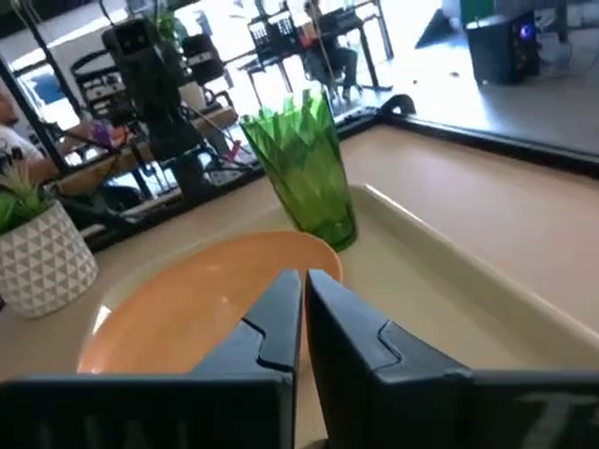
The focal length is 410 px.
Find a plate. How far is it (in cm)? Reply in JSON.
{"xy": [182, 311], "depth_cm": 42.7}
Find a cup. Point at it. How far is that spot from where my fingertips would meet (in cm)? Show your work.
Where the fingertips would meet: at (311, 290), depth ≈ 10.9 cm
Cup: at (293, 141), depth ≈ 38.0 cm
Ahead = object depth − fingertip depth = 38.0 − 10.9 = 27.1 cm
Right of the fingertips ≈ 1.0 cm
Down from the fingertips ≈ -9.4 cm
Total distance = √(ahead² + right² + down²) = √(27.1² + 1.0² + (-9.4)²) = 28.7 cm
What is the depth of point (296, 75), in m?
4.949
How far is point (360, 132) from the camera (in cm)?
77.5
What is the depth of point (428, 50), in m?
5.124
